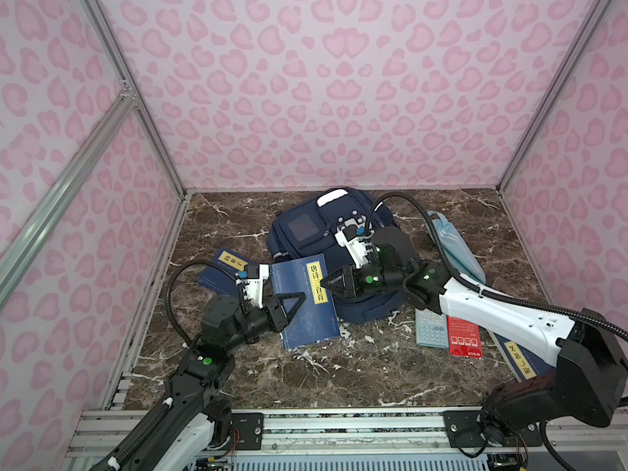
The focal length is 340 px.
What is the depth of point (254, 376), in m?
0.829
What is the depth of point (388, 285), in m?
0.661
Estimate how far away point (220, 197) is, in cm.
121.9
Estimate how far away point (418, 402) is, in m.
0.789
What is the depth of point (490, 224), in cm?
113.0
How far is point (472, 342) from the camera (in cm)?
86.5
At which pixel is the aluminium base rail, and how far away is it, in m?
(418, 429), 0.764 m
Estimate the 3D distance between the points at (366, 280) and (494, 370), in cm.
44.6
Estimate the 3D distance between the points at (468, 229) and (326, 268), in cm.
59.6
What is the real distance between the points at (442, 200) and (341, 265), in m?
0.642
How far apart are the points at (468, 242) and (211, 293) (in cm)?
79.7
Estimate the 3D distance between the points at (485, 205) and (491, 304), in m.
0.758
